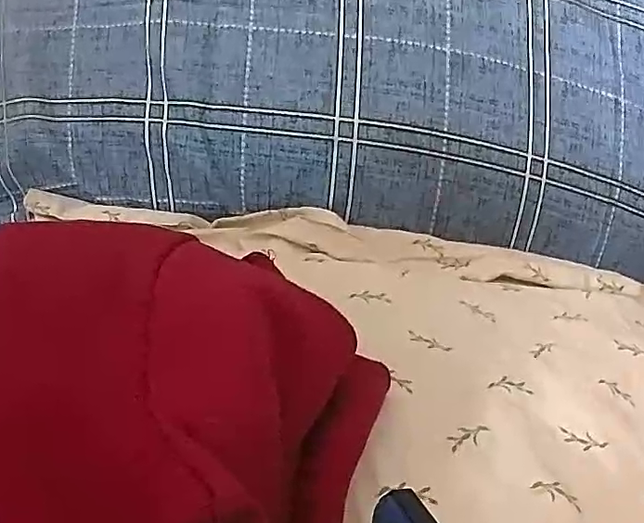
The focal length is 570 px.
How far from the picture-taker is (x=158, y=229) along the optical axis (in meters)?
0.27

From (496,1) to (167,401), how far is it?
411 mm

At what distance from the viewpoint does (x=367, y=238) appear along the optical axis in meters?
0.44

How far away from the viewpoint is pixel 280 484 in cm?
17.3

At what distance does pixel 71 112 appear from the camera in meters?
0.43

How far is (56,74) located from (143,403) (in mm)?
365

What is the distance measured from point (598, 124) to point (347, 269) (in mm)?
251

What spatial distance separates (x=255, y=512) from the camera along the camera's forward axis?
14.5 centimetres

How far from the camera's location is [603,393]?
295mm

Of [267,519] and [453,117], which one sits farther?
[453,117]

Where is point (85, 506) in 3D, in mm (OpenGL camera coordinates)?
(-63, -68, -138)

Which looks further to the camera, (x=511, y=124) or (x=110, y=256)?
(x=511, y=124)

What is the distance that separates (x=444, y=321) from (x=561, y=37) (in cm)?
26.5

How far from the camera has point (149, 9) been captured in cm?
42.1

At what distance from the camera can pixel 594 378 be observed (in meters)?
0.31

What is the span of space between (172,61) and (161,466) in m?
0.36

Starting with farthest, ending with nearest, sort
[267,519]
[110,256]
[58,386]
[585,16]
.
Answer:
[585,16]
[110,256]
[58,386]
[267,519]

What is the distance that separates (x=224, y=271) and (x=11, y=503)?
0.426ft

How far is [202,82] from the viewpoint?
1.410ft

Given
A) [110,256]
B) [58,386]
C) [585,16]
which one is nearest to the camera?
[58,386]

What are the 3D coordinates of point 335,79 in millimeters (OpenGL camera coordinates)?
(16, 141, -432)

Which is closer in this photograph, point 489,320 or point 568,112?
point 489,320

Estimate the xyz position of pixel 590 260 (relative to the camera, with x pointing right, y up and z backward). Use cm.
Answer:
(23.6, 0.8, -45.8)
